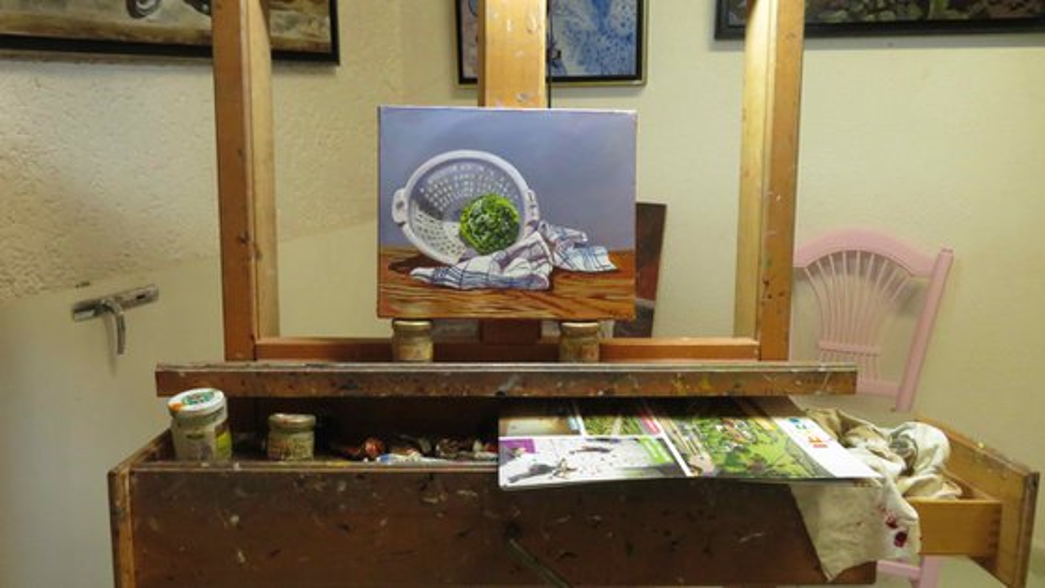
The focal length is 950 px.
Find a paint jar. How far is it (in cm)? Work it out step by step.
Pixel: (200, 426)
Edges: (193, 389), (208, 460)
Apparent size = sqrt((208 - 193)^2 + (460 - 389)^2) = 73 px
Real size ≈ 7.7 cm
Depth = focal length * real size / apparent size = 950 * 7.7 / 73 = 100.2 cm
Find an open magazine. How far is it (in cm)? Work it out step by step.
Pixel: (667, 443)
Edges: (499, 443), (876, 476)
Apparent size = sqrt((876 - 499)^2 + (476 - 443)^2) = 378 px
Real size ≈ 40.9 cm
Depth = focal length * real size / apparent size = 950 * 40.9 / 378 = 102.8 cm
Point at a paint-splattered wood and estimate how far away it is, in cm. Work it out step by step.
Pixel: (510, 379)
Edges: (157, 379), (851, 379)
Apparent size = 851 - 157 = 694 px
Real size ≈ 77.3 cm
Depth = focal length * real size / apparent size = 950 * 77.3 / 694 = 105.8 cm
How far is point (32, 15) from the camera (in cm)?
132.1
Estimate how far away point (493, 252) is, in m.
1.098
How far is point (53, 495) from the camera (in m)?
1.386
